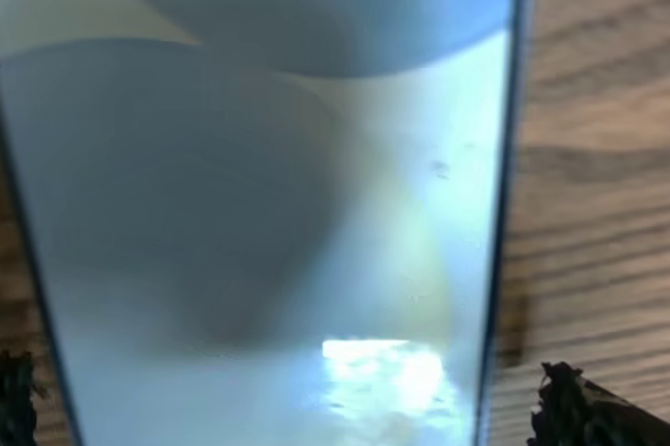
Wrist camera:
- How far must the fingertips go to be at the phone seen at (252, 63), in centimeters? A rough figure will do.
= 6
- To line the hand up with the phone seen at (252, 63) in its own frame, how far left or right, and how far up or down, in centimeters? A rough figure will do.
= left: 1 / up: 6
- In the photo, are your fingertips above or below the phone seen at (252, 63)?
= below
